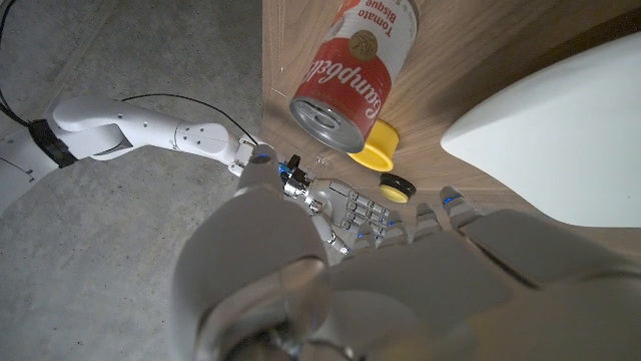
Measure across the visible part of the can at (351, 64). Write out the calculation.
True size: about 5.8 cm
Opposite edges: (319, 48), (391, 84)
Apparent size = sqrt((391 - 319)^2 + (84 - 48)^2) = 80 px
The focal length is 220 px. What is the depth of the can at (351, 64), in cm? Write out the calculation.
Depth = focal length * true size / apparent size = 220 * 5.8 / 80 = 15.9 cm
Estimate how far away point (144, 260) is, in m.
0.865
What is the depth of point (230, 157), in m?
0.481
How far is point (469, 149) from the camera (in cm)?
24.7
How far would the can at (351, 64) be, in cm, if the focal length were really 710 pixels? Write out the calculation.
Depth = focal length * true size / apparent size = 710 * 5.8 / 80 = 51.5 cm
